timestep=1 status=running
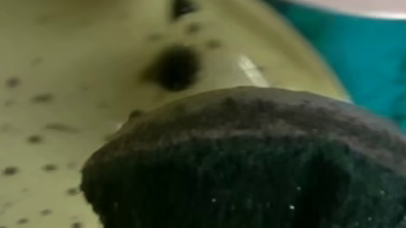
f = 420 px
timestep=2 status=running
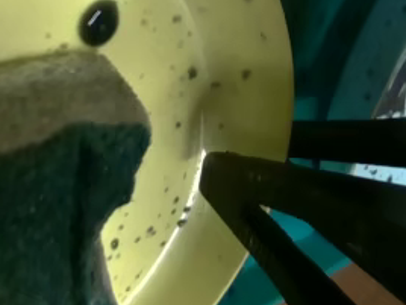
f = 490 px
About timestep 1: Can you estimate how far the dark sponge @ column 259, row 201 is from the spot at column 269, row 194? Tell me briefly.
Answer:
Roughly 0.002 m in a straight line.
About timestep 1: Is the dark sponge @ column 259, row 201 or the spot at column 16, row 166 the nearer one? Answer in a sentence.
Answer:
It looks like the dark sponge @ column 259, row 201 is nearer.
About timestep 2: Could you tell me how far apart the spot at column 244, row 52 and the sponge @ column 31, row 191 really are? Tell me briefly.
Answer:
Best guess: 0.068 m.
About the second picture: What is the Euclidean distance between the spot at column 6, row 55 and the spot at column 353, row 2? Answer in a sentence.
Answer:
My estimate is 0.116 m.
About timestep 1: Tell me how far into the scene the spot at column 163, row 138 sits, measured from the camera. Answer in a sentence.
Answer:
The spot at column 163, row 138 sits about 0.069 m away.
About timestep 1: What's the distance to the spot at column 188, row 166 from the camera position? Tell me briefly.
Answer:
Roughly 0.065 m from the viewpoint.
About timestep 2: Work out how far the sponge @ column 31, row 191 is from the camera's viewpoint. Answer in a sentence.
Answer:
It's about 0.078 m away.
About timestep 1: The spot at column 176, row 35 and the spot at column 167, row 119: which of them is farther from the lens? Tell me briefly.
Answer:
the spot at column 176, row 35
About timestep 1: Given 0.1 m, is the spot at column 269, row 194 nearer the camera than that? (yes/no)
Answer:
Yes.
